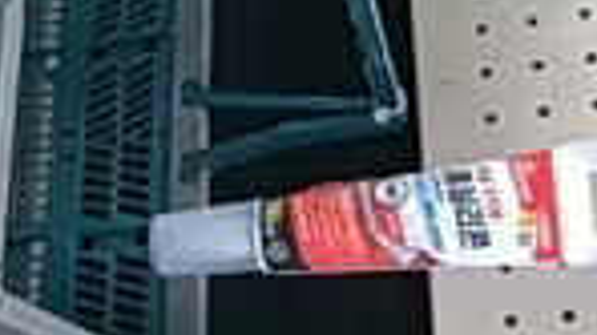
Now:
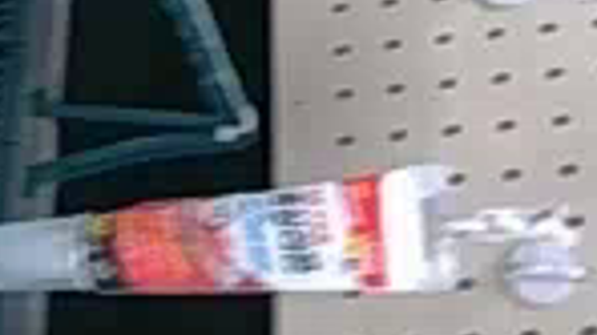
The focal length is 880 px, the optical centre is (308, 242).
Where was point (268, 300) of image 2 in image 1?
[425, 278]
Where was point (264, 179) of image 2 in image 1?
[415, 160]
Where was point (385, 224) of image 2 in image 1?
[557, 198]
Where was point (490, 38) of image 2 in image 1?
out of view
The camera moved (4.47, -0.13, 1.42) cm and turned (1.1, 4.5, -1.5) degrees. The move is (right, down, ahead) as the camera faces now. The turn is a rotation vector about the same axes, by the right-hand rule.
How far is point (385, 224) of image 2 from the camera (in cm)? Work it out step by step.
Same point in image 1: (557, 198)
Lens distortion: small
Without the rotation = (557, 198) rotated by (-1.1, -4.5, 1.5) degrees = (485, 221)
Disparity in x = 485 - 385 = 100 px
Pixels from centre = 485 - 308 = 177 px
Depth = (focal length * move right - pixels from centre * move ahead) / disparity = (880 * 4.47 - 177 * 1.42) / 100 = (3933.6 - 251.34) / 100 = 3682.26 / 100 = 36.8 cm
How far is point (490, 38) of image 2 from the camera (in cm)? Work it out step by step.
Same point in image 1: out of view, so can't triangulate
Depth by eye ≈ 49.9 cm
